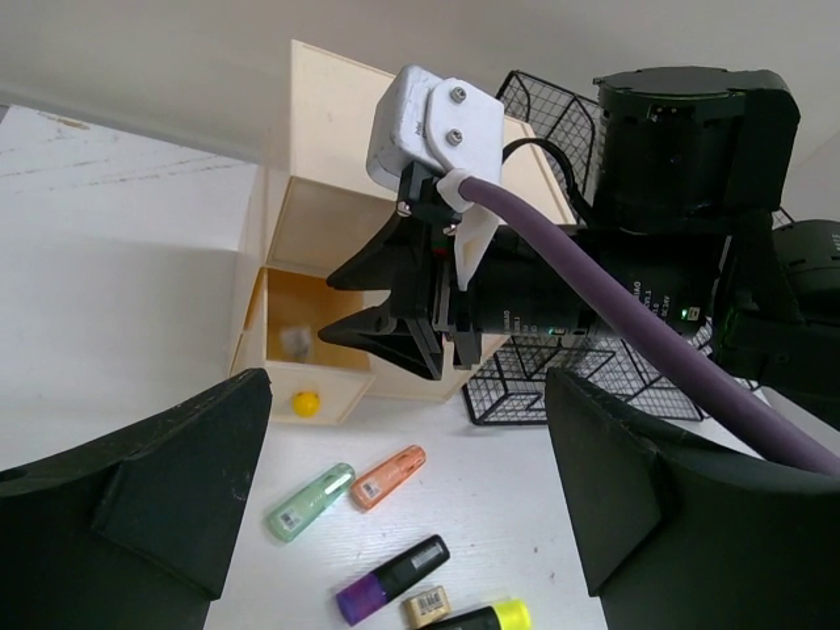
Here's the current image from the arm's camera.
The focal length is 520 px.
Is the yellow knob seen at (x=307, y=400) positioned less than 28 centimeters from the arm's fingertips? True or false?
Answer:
true
